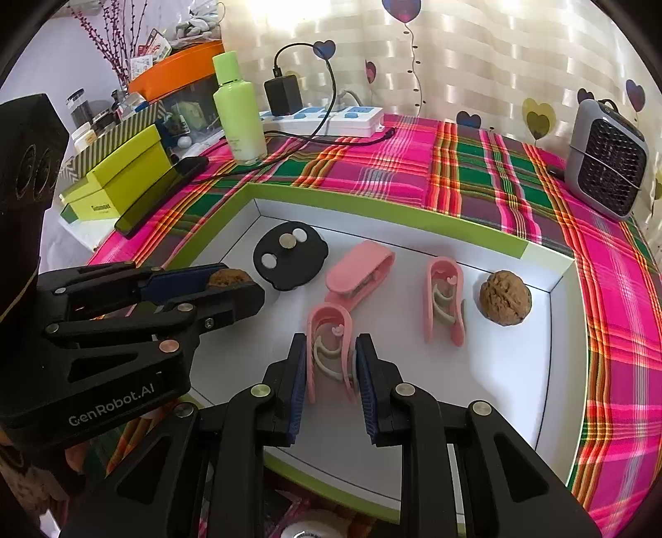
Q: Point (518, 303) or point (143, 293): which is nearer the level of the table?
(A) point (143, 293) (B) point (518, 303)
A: B
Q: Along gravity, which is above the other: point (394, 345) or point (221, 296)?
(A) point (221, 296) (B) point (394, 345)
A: A
